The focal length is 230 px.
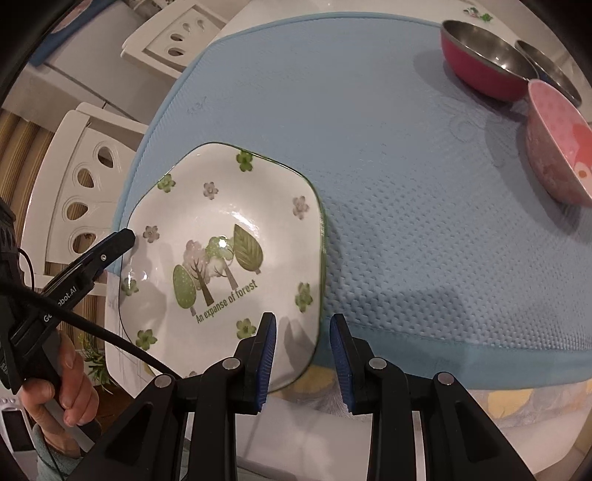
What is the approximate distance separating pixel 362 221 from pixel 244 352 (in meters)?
0.115

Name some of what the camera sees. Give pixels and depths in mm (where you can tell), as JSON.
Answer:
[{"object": "pink bowl", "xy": [555, 147]}, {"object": "flowered plate", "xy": [221, 241], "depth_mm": 152}]

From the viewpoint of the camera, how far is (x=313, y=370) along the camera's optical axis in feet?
0.496

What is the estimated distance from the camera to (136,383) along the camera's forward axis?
0.218 meters

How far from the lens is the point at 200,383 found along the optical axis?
0.208 ft

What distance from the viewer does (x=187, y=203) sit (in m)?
0.154

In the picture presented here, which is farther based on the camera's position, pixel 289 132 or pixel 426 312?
pixel 289 132

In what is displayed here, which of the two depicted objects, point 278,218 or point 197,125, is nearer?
point 278,218

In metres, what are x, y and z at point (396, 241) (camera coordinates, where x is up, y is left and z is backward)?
(0.014, -0.067, -0.145)

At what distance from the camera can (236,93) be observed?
0.701 ft

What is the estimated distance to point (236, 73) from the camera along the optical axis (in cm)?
22.3

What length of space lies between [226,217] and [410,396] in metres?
0.148

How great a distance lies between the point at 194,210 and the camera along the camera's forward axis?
0.156 metres

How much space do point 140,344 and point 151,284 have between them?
4.9cm

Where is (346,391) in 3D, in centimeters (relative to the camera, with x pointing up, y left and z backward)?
(-4.7, -1.8, -7.1)

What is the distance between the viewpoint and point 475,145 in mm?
130

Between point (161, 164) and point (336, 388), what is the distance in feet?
1.008

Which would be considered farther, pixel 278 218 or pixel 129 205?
pixel 129 205
